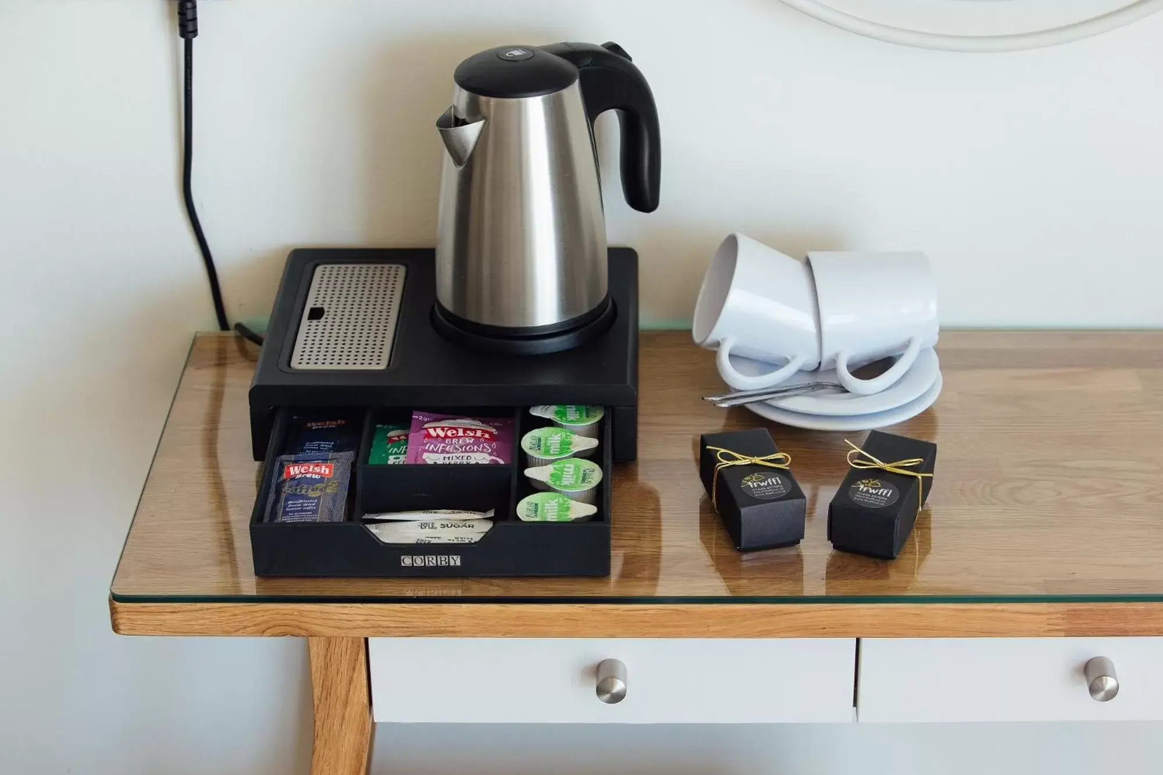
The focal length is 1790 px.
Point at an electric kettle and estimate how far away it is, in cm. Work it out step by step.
Pixel: (536, 185)
Opposite edges: (496, 336), (573, 43)
Size in pixels = sqrt((573 - 496)^2 + (336 - 43)^2) = 303 px
Physical size ≈ 20.2 cm
Depth = focal length * physical size / size in pixels = 1790 * 20.2 / 303 = 119.3 cm
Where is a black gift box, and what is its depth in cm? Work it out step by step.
Pixel: (880, 497)
Opposite edges: (850, 550), (914, 439)
Size in pixels = sqrt((914 - 850)^2 + (550 - 439)^2) = 128 px
Physical size ≈ 8.2 cm
Depth = focal length * physical size / size in pixels = 1790 * 8.2 / 128 = 114.7 cm
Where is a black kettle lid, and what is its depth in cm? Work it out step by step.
Pixel: (514, 72)
Opposite edges: (453, 75), (577, 71)
Size in pixels = sqrt((577 - 453)^2 + (75 - 71)^2) = 124 px
Physical size ≈ 8.0 cm
Depth = focal length * physical size / size in pixels = 1790 * 8.0 / 124 = 115.5 cm
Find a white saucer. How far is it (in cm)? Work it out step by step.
Pixel: (849, 400)
Opposite edges: (728, 384), (930, 386)
Size in pixels = sqrt((930 - 728)^2 + (386 - 384)^2) = 202 px
Physical size ≈ 14.3 cm
Depth = focal length * physical size / size in pixels = 1790 * 14.3 / 202 = 126.7 cm
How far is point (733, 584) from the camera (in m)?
1.13
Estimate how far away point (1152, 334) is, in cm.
139.8
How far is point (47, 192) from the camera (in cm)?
135.8
